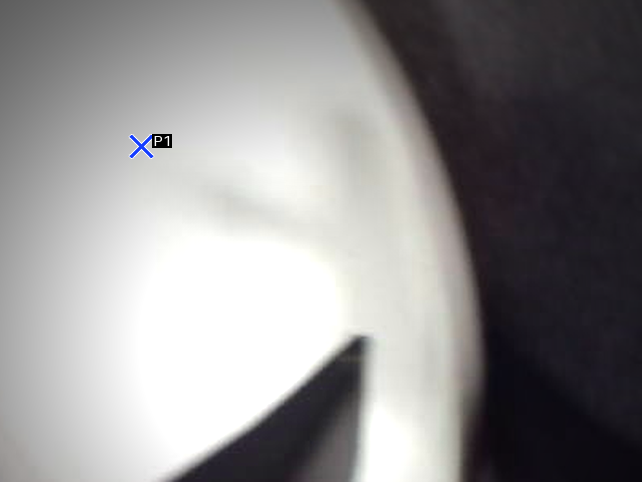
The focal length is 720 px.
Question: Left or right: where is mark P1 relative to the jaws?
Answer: left

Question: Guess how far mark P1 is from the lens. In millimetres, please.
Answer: roughly 166mm

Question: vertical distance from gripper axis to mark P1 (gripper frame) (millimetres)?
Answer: 28mm up

